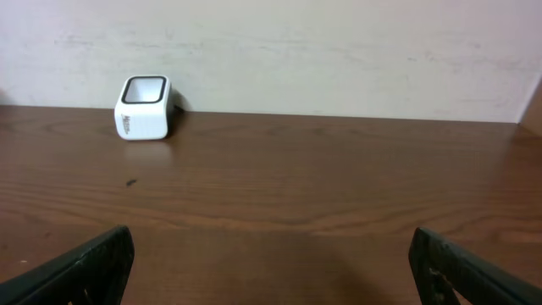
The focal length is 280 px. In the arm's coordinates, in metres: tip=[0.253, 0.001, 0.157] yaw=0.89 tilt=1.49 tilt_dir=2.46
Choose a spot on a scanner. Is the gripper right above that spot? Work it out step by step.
Scanner: at (145, 108)
Spot straight below the gripper: below the picture
Gap right in the picture ≈ -0.217 m
Gap up in the picture ≈ 0.382 m
Picture right, in the arm's axes = (cos(yaw), sin(yaw)) = (cos(0.89), sin(0.89)) = (0.629, 0.777)
Picture up, in the arm's axes = (-sin(yaw), cos(yaw)) = (-0.777, 0.629)
Move = gap right * picture right + gap up * picture up = -0.217 * (0.629, 0.777) + 0.382 * (-0.777, 0.629) = (-0.433, 0.072) m
Goal = tip + move = (0.253, 0.001) + (-0.433, 0.072) = (-0.180, 0.073) m
Distance to move = sqrt((-0.433)^2 + 0.072^2) = 0.439 m
Lined up (within 0.02 m)? 0.439 >= 0.02, so no
